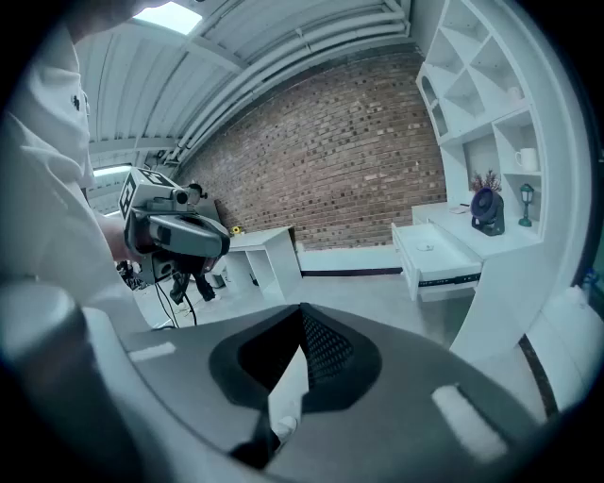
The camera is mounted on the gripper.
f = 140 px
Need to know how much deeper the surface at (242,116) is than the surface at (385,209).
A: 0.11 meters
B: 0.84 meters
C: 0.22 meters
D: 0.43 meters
C
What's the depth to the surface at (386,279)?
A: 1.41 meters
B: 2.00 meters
A
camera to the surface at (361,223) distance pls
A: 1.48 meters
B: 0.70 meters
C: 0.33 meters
A
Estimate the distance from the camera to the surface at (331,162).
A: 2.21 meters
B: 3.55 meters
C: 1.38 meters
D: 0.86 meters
C
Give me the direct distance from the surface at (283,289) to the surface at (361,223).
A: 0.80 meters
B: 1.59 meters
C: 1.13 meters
C
